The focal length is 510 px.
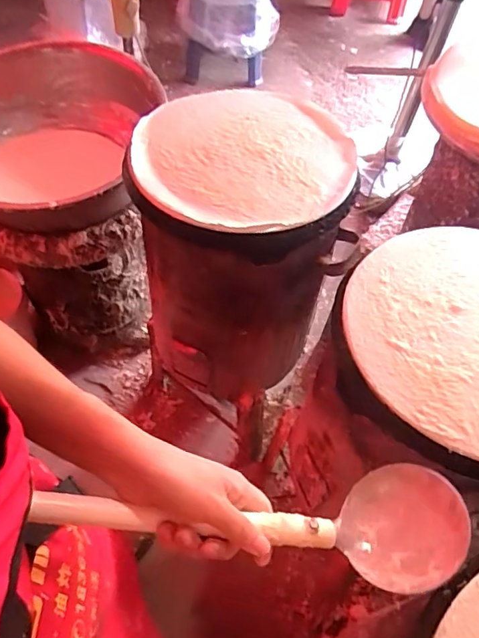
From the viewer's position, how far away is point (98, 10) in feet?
6.755

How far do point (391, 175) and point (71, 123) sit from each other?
1254 mm

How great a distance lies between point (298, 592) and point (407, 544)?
0.929 metres

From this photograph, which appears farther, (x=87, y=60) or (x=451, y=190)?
(x=87, y=60)

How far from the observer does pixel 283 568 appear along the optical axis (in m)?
1.227

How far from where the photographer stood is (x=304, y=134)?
0.915 meters

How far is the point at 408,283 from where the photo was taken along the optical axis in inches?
28.28

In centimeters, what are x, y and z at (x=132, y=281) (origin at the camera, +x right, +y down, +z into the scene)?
(-29.9, -10.0, 140.6)

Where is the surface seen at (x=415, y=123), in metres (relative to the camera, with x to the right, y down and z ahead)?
(0.626, -0.695, 1.896)

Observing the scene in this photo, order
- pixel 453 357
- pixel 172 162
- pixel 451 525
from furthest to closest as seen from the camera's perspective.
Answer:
pixel 172 162 > pixel 453 357 > pixel 451 525

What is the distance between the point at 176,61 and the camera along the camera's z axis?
2525 mm

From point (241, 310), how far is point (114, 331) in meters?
0.680

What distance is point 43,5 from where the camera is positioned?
241.5cm

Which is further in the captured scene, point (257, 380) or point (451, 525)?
point (257, 380)

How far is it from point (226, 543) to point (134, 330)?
1223mm

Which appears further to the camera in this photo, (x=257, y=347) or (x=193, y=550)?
(x=257, y=347)

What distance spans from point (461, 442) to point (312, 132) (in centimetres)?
58.5

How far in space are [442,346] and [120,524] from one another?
47.5 centimetres

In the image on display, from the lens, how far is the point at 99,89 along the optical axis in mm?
1266

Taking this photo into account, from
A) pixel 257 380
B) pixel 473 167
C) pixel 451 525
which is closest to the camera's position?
pixel 451 525

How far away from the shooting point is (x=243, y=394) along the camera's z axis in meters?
1.123

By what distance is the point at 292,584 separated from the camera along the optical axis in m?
1.197

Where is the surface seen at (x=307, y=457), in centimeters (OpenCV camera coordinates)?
(12.0, 24.6, 88.6)
